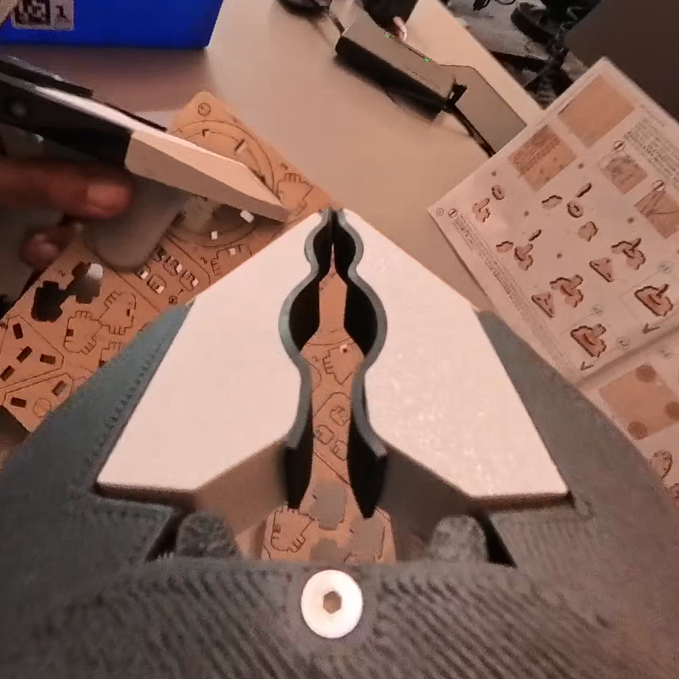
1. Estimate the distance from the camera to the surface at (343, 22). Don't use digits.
Five hundred twenty-nine millimetres.
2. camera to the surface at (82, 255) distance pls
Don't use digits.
Two hundred three millimetres.
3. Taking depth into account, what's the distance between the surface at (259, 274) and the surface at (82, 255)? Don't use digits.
One hundred thirty-six millimetres.
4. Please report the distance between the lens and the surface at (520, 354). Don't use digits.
Eighty-seven millimetres.
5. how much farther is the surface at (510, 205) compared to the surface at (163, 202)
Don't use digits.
One hundred eighty-eight millimetres.
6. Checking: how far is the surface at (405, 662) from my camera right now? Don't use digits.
Fifty-two millimetres.
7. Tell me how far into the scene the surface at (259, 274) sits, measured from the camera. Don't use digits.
One hundred three millimetres.
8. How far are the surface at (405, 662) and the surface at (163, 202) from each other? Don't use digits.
One hundred eighty-one millimetres.
